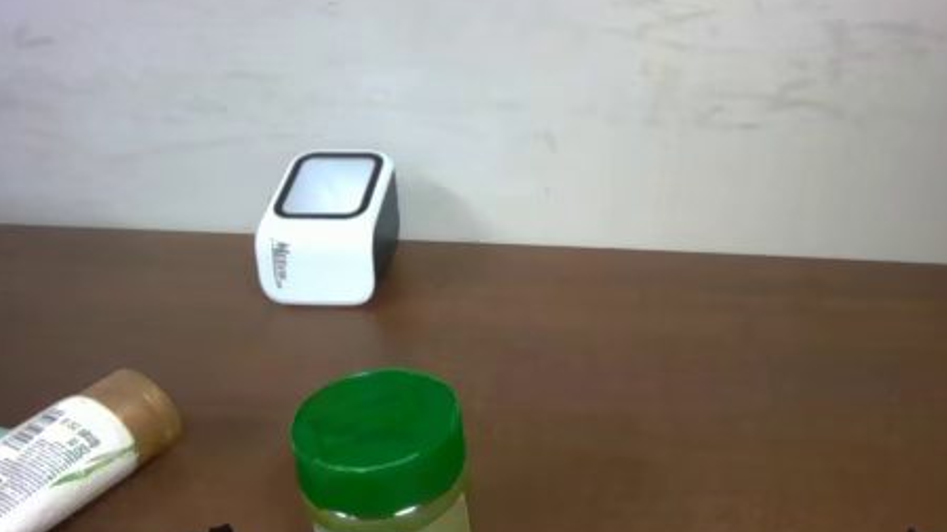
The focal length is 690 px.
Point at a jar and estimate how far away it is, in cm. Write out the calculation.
Position in the image: (379, 438)
Opposite edges: (307, 506), (465, 480)
Size in pixels = √((465 - 307)² + (506 - 480)²) = 160 px
True size ≈ 6.0 cm
Distance = focal length · true size / size in pixels = 690 · 6.0 / 160 = 25.9 cm
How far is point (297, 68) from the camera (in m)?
0.588
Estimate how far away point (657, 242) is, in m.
0.626
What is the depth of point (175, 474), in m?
0.364
